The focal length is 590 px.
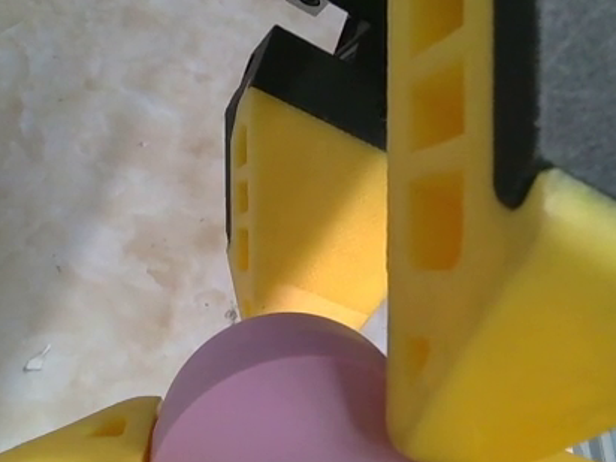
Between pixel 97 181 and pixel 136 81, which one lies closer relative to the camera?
pixel 97 181

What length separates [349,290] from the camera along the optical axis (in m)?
0.130

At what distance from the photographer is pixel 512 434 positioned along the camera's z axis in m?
0.064

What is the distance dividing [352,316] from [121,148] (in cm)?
27.3

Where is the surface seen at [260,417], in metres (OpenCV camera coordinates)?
(-0.006, 0.022, 0.070)

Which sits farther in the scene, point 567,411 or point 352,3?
point 352,3

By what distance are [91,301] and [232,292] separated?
0.076m

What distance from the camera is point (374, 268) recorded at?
0.437 feet

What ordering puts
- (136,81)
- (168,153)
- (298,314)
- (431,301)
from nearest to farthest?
(431,301)
(298,314)
(168,153)
(136,81)

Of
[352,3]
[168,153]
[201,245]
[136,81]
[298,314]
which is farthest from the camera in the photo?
[136,81]

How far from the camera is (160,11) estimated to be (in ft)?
1.477

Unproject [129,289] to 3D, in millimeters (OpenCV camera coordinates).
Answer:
(-95, 31, 312)

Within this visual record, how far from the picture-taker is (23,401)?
262mm

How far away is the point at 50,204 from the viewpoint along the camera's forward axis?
1.060 ft

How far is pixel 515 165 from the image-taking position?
0.157 ft

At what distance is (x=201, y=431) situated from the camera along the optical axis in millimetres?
70

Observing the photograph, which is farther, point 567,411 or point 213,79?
point 213,79

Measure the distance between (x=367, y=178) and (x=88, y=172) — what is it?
255 mm

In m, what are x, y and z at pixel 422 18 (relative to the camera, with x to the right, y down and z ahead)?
(0.013, -0.023, 0.065)

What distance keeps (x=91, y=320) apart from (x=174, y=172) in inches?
4.39

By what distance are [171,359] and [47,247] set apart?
3.52 inches

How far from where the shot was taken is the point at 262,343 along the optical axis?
0.252ft
